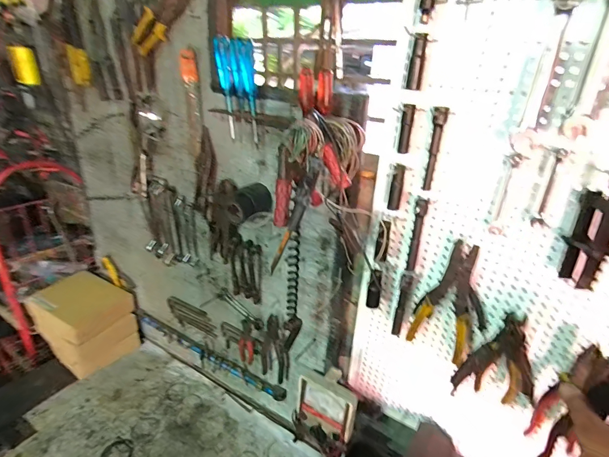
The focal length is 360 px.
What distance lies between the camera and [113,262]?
1.337 meters

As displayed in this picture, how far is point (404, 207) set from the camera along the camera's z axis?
0.647 metres

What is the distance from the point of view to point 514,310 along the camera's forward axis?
0.594 metres

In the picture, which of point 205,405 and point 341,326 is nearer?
point 341,326

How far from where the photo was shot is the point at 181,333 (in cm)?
118.8

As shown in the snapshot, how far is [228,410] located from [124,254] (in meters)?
0.670

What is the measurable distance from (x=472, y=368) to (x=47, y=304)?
128.4cm

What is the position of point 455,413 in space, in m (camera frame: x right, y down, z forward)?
(0.313, 0.385, 0.753)

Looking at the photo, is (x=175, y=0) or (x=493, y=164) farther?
(x=175, y=0)

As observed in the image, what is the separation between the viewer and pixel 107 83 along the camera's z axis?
95.7 centimetres

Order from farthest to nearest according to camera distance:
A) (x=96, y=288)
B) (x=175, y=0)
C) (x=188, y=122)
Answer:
1. (x=96, y=288)
2. (x=188, y=122)
3. (x=175, y=0)

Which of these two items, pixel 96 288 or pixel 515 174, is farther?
pixel 96 288

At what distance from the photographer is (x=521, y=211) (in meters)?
0.542

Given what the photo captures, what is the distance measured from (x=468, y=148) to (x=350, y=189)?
216 millimetres

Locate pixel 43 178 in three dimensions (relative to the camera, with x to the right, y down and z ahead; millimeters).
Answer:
(-942, -182, 1309)

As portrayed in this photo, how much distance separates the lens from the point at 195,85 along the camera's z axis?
0.796m

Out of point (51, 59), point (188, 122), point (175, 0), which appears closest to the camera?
point (175, 0)

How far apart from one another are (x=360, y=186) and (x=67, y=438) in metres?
1.085

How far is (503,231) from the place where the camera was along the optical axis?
571 millimetres

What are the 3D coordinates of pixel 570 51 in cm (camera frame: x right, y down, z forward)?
(33.6, -22.3, 45.7)

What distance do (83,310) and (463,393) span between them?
1.191 meters

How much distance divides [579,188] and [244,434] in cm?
104.0

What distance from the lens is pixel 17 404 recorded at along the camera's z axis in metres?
1.185
